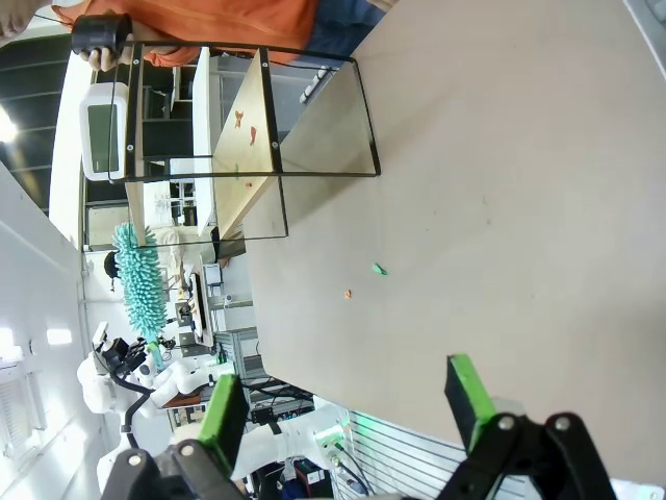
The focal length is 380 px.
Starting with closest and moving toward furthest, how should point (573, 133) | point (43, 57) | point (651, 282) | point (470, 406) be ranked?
point (470, 406)
point (651, 282)
point (573, 133)
point (43, 57)

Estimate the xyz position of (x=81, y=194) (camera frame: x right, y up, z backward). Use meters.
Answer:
(-3.912, 0.977, -4.821)

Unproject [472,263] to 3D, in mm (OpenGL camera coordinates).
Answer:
(152, -6, -389)

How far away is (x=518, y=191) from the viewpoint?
12.80 inches

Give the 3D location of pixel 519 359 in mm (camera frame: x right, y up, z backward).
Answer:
(189, -104, -336)

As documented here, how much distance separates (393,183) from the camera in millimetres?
502

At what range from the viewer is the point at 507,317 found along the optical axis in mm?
349

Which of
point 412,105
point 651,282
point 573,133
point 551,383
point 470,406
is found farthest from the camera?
point 412,105

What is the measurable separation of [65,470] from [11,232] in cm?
243.7

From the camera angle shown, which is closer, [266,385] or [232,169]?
[232,169]

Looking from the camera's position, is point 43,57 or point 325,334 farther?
point 43,57

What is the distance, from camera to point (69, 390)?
356.7 cm

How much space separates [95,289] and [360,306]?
19.438 ft

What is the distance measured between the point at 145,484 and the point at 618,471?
363 mm

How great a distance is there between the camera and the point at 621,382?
233 mm

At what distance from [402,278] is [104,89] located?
0.472 metres

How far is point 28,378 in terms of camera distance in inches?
95.26

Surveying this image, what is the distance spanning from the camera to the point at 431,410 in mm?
465

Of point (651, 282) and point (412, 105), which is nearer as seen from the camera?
point (651, 282)

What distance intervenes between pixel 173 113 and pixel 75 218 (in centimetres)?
266.7

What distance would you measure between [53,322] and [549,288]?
188.65 inches

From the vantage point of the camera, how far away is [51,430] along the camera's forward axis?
2.689 meters

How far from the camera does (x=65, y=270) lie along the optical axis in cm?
413.3
